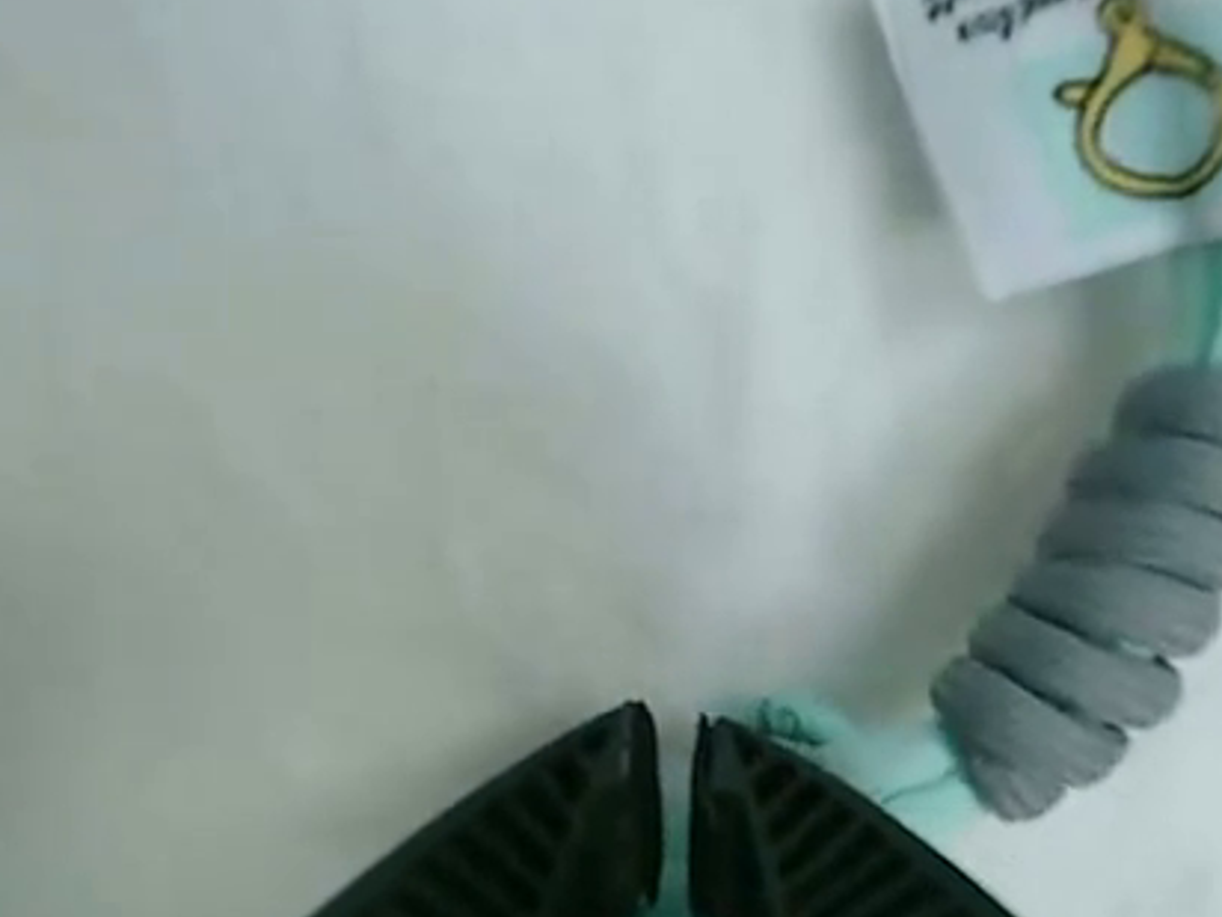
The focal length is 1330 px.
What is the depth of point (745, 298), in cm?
12.2
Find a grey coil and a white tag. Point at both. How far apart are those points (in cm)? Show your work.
Grey coil: pixel (1125, 586), depth ≈ 11.8 cm
White tag: pixel (1095, 81), depth ≈ 11.6 cm
Difference in the image plane ≈ 4.4 cm
Depth difference = 11.8 − 11.6 = 0.2 cm
Distance = √(difference in the image plane² + depth difference²) = √(4.4² + 0.2²) = 4.4 cm
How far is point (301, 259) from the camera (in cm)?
12.4
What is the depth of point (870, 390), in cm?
12.4
